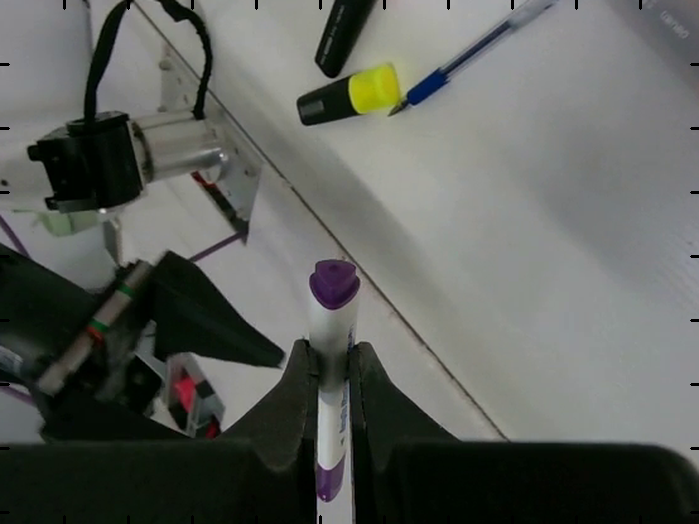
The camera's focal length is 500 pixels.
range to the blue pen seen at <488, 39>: 27.2 centimetres
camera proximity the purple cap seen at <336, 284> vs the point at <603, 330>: the purple cap seen at <336, 284>
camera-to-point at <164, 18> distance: 53.7 centimetres
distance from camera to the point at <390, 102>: 33.2 centimetres
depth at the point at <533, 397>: 33.7 centimetres
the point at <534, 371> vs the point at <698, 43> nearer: the point at <698, 43>
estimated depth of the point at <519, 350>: 33.2 centimetres
